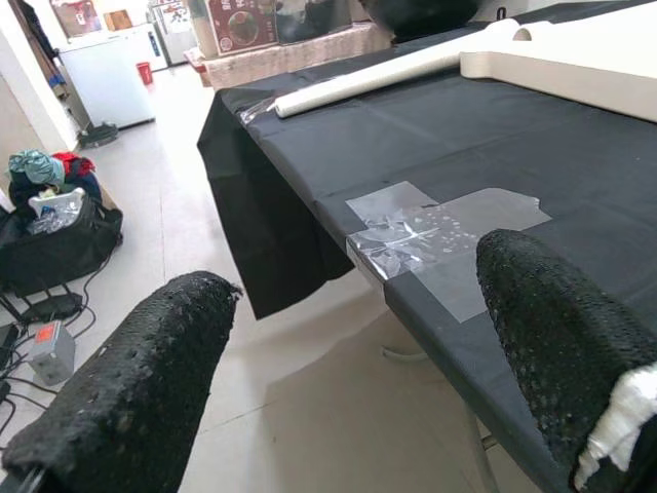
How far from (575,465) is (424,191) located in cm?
26.4

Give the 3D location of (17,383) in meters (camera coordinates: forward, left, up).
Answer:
(1.108, 0.841, -0.379)

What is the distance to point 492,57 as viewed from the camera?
0.532 meters

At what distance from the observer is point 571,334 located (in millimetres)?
67

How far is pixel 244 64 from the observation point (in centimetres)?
117.3

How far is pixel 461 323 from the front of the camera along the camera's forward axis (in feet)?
0.656

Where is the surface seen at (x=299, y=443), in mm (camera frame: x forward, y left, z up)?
(846, 69, -409)

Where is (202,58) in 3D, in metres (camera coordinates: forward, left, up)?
(1.177, 0.367, 0.519)

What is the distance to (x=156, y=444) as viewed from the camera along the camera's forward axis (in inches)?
2.59

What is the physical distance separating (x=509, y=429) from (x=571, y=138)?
0.286 meters

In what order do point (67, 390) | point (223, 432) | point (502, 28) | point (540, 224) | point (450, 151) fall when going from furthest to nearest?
point (223, 432)
point (502, 28)
point (450, 151)
point (540, 224)
point (67, 390)

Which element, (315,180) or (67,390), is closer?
(67,390)

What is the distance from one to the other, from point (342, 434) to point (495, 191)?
2.303ft

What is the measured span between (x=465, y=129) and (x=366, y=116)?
0.426ft

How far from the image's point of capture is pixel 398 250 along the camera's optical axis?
0.262 metres

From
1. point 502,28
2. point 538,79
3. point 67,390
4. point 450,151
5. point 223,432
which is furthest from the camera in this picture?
point 223,432

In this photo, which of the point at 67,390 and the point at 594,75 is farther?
the point at 594,75

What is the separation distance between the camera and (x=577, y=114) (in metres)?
0.396

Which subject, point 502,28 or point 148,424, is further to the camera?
point 502,28

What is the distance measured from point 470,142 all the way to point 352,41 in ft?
3.330

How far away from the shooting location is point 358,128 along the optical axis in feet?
1.525

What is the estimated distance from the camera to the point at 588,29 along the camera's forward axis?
52.9 centimetres

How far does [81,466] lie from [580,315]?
0.248 ft
